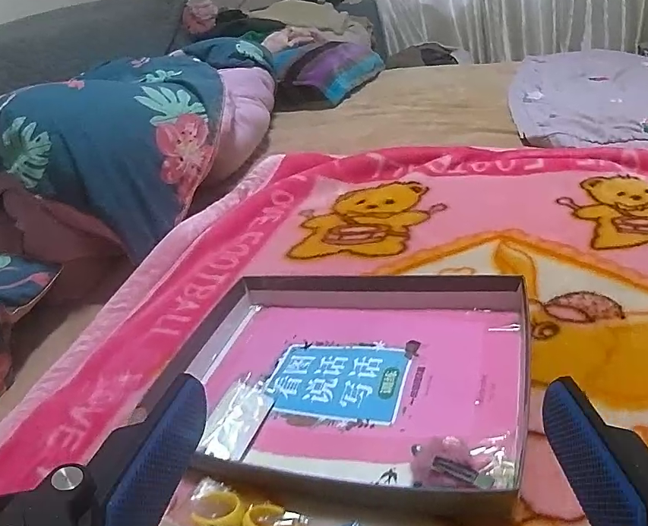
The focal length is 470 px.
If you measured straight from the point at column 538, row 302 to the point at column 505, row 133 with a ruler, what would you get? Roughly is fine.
around 56 cm
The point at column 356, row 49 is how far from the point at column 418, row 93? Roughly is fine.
around 41 cm
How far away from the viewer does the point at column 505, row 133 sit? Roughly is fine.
around 87 cm
